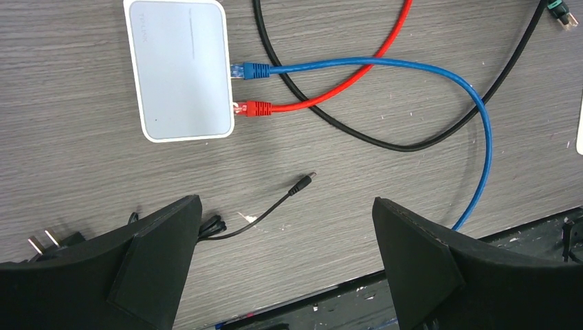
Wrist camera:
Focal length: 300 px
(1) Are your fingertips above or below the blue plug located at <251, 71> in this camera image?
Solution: below
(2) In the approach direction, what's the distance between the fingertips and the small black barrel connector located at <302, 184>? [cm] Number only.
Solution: 8.4
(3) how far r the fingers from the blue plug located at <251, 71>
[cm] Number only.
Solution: 13.7
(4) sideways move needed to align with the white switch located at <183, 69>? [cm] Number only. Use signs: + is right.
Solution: -7.8
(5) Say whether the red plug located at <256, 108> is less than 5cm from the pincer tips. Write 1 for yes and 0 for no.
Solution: 0
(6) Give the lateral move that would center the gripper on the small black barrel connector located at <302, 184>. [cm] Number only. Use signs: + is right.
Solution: 1.4
